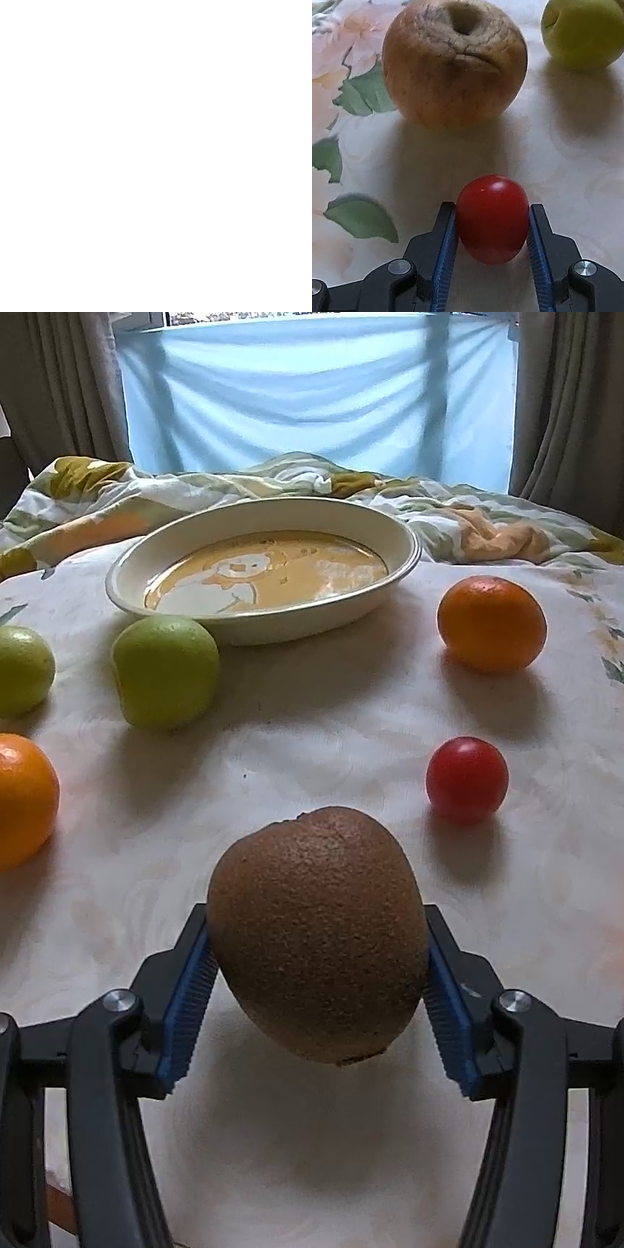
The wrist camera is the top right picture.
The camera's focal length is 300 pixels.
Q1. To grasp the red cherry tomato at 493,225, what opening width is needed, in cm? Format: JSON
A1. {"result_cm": 2.6}

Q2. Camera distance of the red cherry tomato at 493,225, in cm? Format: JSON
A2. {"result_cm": 10.0}

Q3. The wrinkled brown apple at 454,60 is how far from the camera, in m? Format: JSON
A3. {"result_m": 0.112}

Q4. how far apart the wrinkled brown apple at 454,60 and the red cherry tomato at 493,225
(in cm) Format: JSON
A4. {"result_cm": 6.3}

